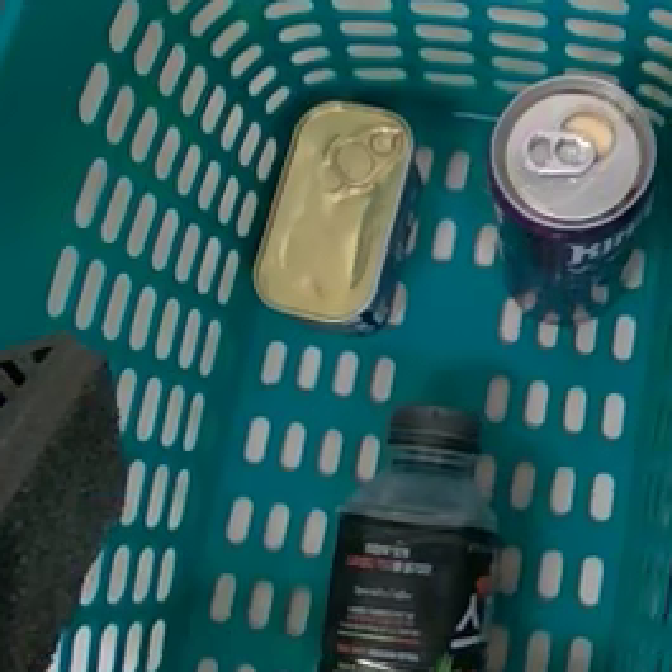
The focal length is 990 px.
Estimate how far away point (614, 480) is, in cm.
45.1
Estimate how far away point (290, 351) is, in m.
0.478
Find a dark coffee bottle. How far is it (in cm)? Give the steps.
Location: (407, 658)
Edges: (325, 613), (481, 634)
Size in the image = sqrt((481 - 325)^2 + (634 - 613)^2) = 157 px
Physical size: about 6.1 cm
Depth = focal length * physical size / size in the image = 990 * 6.1 / 157 = 38.5 cm
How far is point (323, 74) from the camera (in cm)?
48.1
